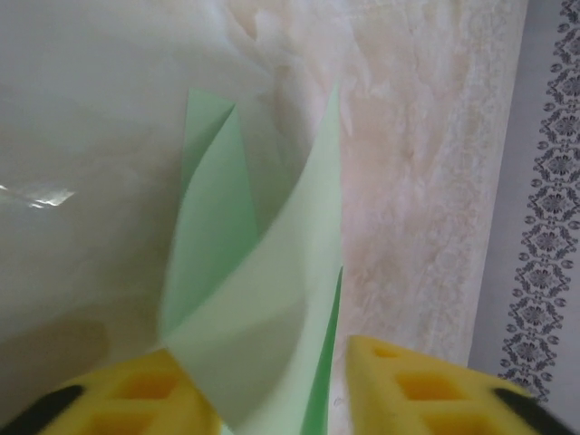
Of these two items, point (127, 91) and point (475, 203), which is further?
point (475, 203)

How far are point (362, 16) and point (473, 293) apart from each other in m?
0.443

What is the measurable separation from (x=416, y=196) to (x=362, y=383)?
0.190 metres

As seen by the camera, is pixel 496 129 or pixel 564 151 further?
pixel 564 151

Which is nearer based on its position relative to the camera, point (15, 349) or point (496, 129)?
point (15, 349)

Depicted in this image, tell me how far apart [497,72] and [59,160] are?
0.471m

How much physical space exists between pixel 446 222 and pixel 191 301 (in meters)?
0.277

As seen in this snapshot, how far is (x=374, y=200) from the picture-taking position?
0.631 feet

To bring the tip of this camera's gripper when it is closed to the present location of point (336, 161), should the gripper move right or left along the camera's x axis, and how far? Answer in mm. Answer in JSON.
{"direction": "right", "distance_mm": 21}

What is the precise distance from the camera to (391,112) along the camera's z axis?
0.633ft

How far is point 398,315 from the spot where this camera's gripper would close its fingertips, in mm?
180

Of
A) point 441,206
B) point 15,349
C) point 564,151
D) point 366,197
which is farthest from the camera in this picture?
point 564,151

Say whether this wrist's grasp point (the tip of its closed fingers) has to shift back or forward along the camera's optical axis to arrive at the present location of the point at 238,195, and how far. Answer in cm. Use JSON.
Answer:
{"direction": "forward", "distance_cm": 1.8}

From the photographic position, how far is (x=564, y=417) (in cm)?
53.7

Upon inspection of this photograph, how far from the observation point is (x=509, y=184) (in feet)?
1.854

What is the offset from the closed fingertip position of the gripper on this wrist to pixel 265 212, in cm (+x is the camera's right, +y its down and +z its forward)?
(-0.7, -3.7, 3.0)

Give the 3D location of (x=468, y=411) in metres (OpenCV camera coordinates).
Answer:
(0.030, 0.031, 0.057)

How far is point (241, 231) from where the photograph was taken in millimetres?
114

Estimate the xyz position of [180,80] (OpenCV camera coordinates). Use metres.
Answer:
(-0.026, -0.035, 0.090)

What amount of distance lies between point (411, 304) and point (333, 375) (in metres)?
0.114

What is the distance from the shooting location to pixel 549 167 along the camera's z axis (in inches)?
21.22

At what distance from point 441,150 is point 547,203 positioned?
38.7 centimetres

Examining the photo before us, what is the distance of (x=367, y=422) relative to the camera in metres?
0.073

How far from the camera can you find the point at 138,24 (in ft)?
0.259

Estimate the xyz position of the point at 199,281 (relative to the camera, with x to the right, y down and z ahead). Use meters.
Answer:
(-0.024, 0.018, 0.103)

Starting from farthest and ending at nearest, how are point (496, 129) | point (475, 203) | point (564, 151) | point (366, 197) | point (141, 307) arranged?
point (564, 151) → point (496, 129) → point (475, 203) → point (366, 197) → point (141, 307)

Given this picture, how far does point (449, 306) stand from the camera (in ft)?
1.256
